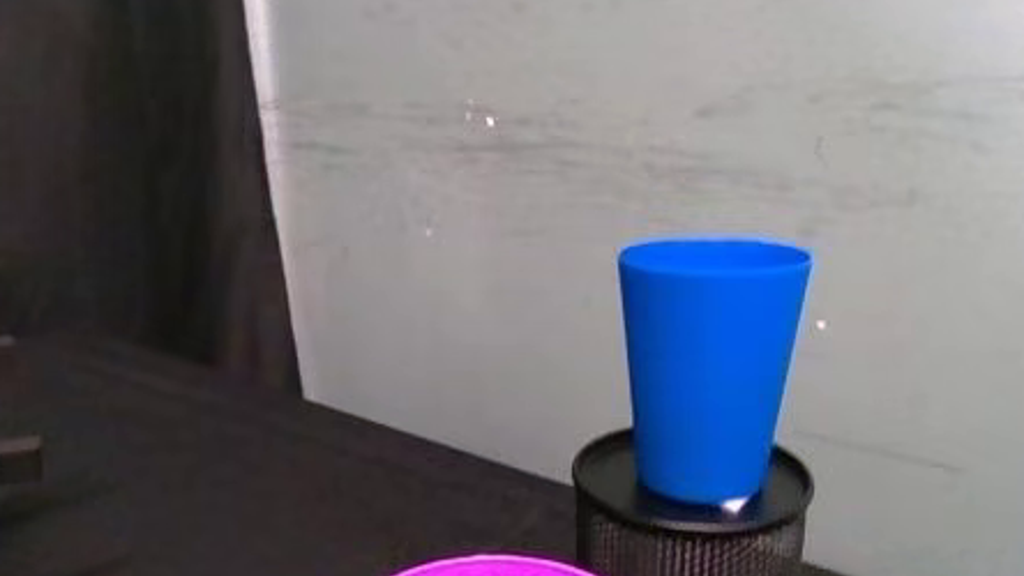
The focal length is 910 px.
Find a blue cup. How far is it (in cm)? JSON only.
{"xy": [711, 305], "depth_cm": 27.9}
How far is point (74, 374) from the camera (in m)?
0.768
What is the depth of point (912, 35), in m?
0.586
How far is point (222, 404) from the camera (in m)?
0.687
